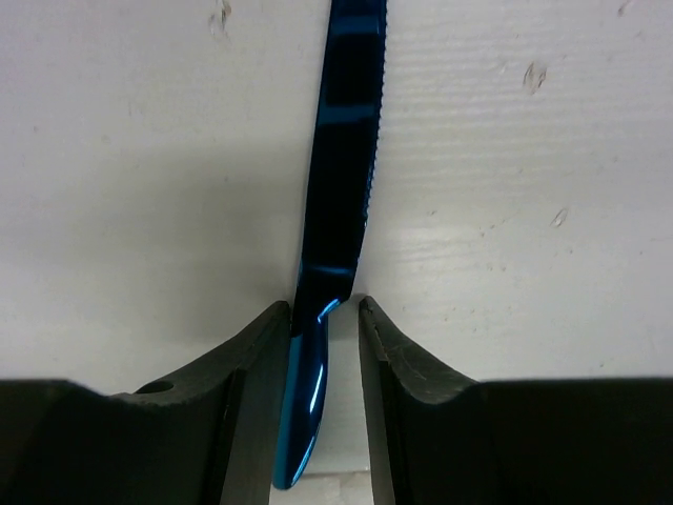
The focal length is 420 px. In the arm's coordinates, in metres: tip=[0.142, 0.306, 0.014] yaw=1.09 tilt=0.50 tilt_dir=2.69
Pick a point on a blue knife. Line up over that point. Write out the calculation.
Blue knife: at (342, 158)
Where the gripper would land: (323, 309)
Offset right in the picture ~ 0.007 m
Offset up in the picture ~ 0.054 m
Picture right, in the arm's axes = (cos(yaw), sin(yaw)) = (cos(1.09), sin(1.09)) = (0.462, 0.887)
Picture up, in the arm's axes = (-sin(yaw), cos(yaw)) = (-0.887, 0.462)
Move = offset right * picture right + offset up * picture up = 0.007 * (0.462, 0.887) + 0.054 * (-0.887, 0.462) = (-0.045, 0.031) m
Target = tip + move = (0.142, 0.306) + (-0.045, 0.031) = (0.097, 0.337) m
Distance to move = sqrt((-0.045)**2 + 0.031**2) = 0.055 m
Lined up already (within 0.02 m)? 0.055 >= 0.02, so no
